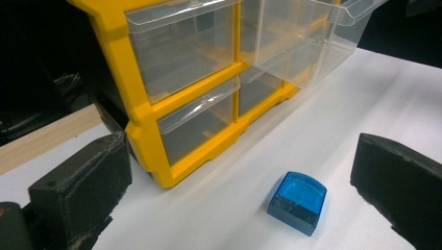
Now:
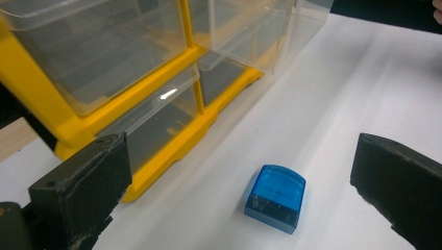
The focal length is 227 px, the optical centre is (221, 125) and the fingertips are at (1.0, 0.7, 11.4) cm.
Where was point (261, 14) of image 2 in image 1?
[296, 41]
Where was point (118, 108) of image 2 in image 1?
[175, 103]
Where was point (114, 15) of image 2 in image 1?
[173, 31]
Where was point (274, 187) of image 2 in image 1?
[297, 191]
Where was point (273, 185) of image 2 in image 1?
[296, 190]
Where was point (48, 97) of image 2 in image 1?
[135, 82]
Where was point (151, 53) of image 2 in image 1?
[201, 64]
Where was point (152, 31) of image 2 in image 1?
[204, 47]
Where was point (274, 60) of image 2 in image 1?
[306, 81]
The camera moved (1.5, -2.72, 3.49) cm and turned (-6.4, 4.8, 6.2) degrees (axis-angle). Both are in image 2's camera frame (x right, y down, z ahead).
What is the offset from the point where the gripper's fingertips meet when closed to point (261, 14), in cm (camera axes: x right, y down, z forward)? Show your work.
In image 1: (296, 41)
Lens distortion: small
Without the rotation = (296, 41) rotated by (6.4, -4.8, -6.2) degrees = (268, 6)
Parallax in y = 6 - 14 = -8 px, too small to triangulate
Depth by eye ≈ 15.8 cm
Right of the camera = (x - centre x) · depth / focal length = (261 - 221) · 15.8 / 227 = 2.8 cm
Down from the camera = (y - centre y) · depth / focal length = (14 - 125) · 15.8 / 227 = -7.7 cm
From the fingertips = (right, down, depth) - fingertips = (2.8, -7.7, 15.8) - (1.0, 0.7, 11.4) = (1.8, -8.4, 4.4) cm
Between the fingers? no
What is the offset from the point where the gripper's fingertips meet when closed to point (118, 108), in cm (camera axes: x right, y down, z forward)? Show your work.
In image 1: (175, 103)
Lens distortion: small
Without the rotation = (175, 103) rotated by (6.4, -4.8, -6.2) degrees = (150, 83)
Parallax in x = 150 - 118 = 32 px
Pixels from centre = 150 - 221 = -71 px
Depth = (focal length · move right - pixels from centre · move ahead) / parallax = (227 · 1.5 - (-71) · 3.49) / 32 = (340.5 - (-247.79)) / 32 = 588.29 / 32 = 18.4 cm
Right of the camera = (x - centre x) · depth / focal length = (118 - 221) · 18.4 / 227 = -8.3 cm
Down from the camera = (y - centre y) · depth / focal length = (108 - 125) · 18.4 / 227 = -1.4 cm
From the fingertips = (right, down, depth) - fingertips = (-8.3, -1.4, 18.4) - (1.0, 0.7, 11.4) = (-9.3, -2.1, 7.0) cm
Between the fingers? no
